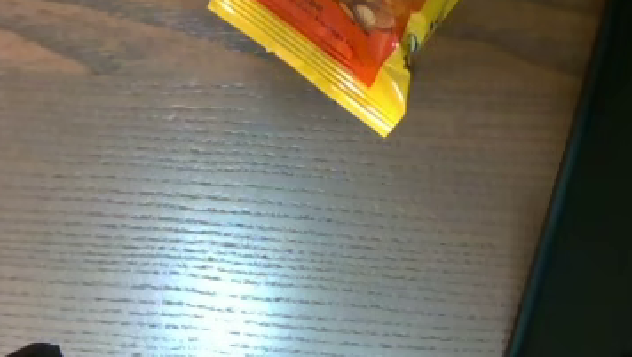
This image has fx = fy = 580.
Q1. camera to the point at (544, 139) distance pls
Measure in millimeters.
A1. 185

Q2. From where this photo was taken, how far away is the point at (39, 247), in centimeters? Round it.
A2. 20

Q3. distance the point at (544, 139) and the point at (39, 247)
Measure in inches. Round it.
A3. 7

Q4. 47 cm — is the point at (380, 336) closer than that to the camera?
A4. Yes

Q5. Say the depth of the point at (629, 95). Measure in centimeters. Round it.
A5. 16

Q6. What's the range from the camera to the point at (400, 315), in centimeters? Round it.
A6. 20

